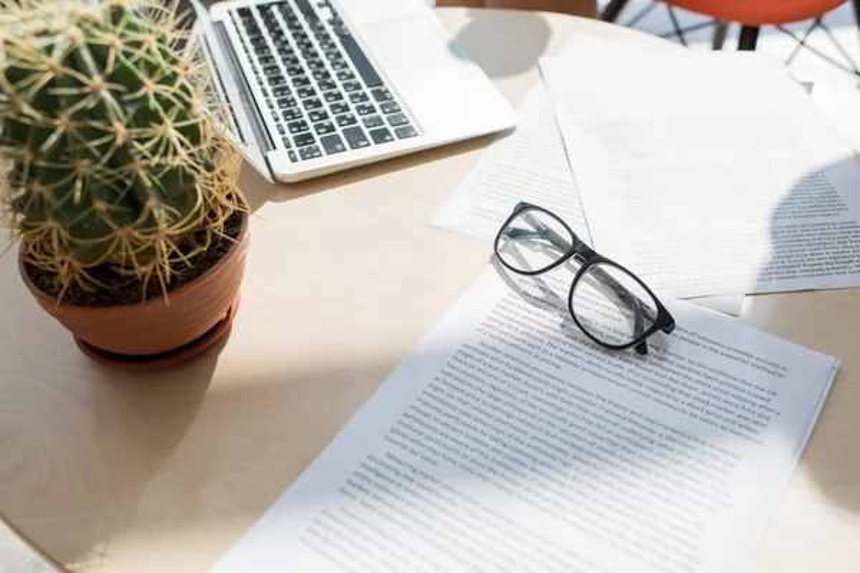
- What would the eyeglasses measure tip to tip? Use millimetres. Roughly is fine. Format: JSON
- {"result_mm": 135}
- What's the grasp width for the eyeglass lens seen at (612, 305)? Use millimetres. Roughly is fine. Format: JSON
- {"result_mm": 48}
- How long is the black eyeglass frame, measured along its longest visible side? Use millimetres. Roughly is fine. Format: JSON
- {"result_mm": 137}
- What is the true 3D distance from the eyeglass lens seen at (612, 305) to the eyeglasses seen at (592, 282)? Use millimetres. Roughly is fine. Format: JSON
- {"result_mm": 24}
